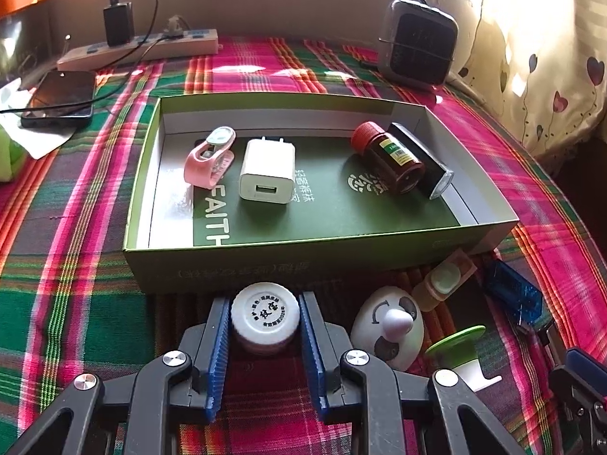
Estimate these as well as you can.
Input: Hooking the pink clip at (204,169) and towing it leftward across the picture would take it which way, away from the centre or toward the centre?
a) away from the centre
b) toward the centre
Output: a
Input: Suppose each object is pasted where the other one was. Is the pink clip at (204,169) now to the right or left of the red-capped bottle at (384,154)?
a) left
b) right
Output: b
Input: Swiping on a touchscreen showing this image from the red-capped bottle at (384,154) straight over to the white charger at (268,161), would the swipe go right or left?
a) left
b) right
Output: a
